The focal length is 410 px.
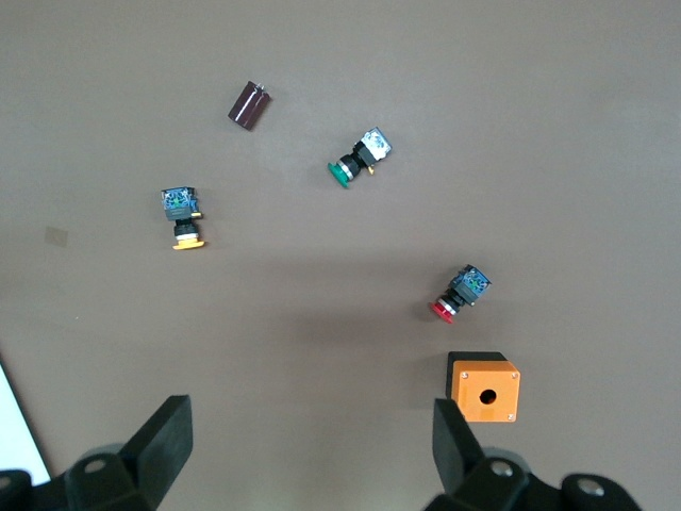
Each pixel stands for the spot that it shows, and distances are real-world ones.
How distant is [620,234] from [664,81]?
0.645ft

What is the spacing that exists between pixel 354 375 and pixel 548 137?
41.2 cm

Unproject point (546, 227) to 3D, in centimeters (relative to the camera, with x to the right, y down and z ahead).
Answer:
(27.2, -4.0, 54.9)

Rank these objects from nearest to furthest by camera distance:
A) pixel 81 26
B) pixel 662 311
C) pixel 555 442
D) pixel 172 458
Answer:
pixel 172 458 → pixel 81 26 → pixel 662 311 → pixel 555 442

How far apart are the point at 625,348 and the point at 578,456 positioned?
17.7cm

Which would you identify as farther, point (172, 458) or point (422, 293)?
point (422, 293)

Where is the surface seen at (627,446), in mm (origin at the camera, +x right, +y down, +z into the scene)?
(422, 281, 606)

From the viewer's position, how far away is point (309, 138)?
0.530m

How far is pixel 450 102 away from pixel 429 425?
0.451 m

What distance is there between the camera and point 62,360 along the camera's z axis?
1.930ft

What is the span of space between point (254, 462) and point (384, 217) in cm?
41.3

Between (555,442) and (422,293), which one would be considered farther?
(555,442)

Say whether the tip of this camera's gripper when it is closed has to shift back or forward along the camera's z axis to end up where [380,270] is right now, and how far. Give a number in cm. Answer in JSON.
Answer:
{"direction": "forward", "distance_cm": 39.8}

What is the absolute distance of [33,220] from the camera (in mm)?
552

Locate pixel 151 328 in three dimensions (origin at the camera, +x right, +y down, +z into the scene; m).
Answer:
(-0.271, 0.101, 0.579)

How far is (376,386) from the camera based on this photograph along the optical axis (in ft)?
1.944

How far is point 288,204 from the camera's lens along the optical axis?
1.791 ft

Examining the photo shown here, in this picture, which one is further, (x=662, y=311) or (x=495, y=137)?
(x=662, y=311)

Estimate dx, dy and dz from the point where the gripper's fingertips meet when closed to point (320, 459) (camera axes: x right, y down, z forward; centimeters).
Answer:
(-2.3, 24.3, 45.0)

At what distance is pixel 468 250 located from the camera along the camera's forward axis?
55.5 centimetres

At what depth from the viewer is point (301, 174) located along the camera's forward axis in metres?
0.538

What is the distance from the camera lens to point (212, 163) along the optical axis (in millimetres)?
537

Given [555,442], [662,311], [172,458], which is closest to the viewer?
[172,458]

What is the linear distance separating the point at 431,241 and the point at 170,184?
0.354 meters

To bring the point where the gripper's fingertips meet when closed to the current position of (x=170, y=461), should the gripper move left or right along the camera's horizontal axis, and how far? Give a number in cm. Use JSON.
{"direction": "left", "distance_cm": 4.5}

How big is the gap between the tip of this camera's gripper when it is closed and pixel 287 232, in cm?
40.5

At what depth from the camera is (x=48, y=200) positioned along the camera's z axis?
0.547 m
